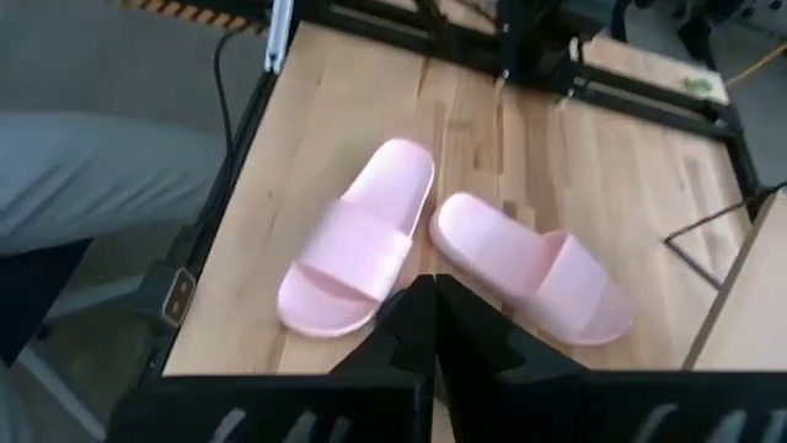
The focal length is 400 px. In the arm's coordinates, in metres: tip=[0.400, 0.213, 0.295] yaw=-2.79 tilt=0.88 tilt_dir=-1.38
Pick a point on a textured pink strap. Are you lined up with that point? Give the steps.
Textured pink strap: pixel (357, 250)
Where the gripper would land if lowered vertically: (350, 396)
Gap right in the picture ≈ -0.006 m
Gap up in the picture ≈ 0.120 m
Picture right, in the arm's axes = (cos(yaw), sin(yaw)) = (cos(-2.79), sin(-2.79)) = (-0.939, -0.344)
Picture up, in the arm's axes = (-sin(yaw), cos(yaw)) = (0.344, -0.939)
Move = gap right × picture right + gap up × picture up = -0.006 × (-0.939, -0.344) + 0.120 × (0.344, -0.939) = (0.047, -0.111) m
New position = tip + move = (0.400, 0.213) + (0.047, -0.111) = (0.447, 0.102) m
Length of the move = √(0.047² + (-0.111)²) = 0.121 m
Lined up (within 0.02 m)? 0.121 ≥ 0.02, so no
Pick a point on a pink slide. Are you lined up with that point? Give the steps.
Pink slide: pixel (340, 278)
Where the gripper would land if lowered vertically: (350, 396)
Gap right in the picture ≈ -0.020 m
Gap up in the picture ≈ 0.095 m
Picture right, in the arm's axes = (cos(yaw), sin(yaw)) = (cos(-2.79), sin(-2.79)) = (-0.939, -0.344)
Picture up, in the arm's axes = (-sin(yaw), cos(yaw)) = (0.344, -0.939)
Move = gap right × picture right + gap up × picture up = -0.020 × (-0.939, -0.344) + 0.095 × (0.344, -0.939) = (0.051, -0.082) m
New position = tip + move = (0.400, 0.213) + (0.051, -0.082) = (0.451, 0.131) m
Length of the move = √(0.051² + (-0.082)²) = 0.097 m
Lined up (within 0.02 m)? 0.097 ≥ 0.02, so no
